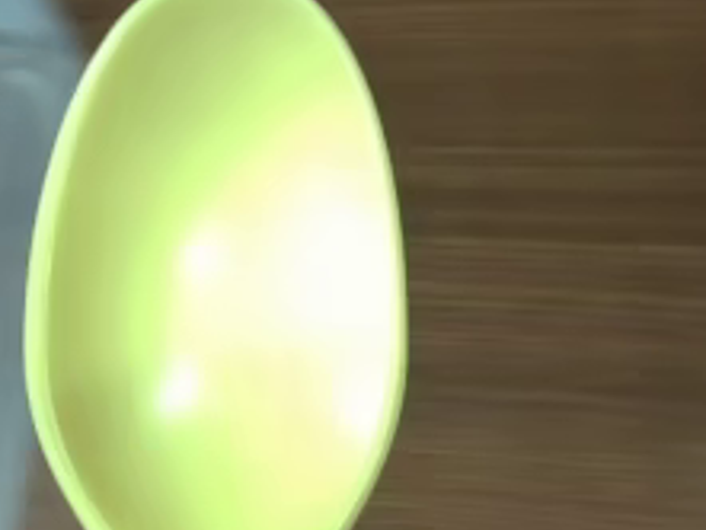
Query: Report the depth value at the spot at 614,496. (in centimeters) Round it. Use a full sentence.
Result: The camera depth at the spot at 614,496 is 25 centimeters.
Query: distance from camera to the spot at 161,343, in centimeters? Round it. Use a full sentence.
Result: The spot at 161,343 appears at a camera distance of 9 centimeters.
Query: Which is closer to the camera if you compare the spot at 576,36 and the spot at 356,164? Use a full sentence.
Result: Measured from the camera, the closer of the spot at 576,36 and the spot at 356,164 is the spot at 356,164.
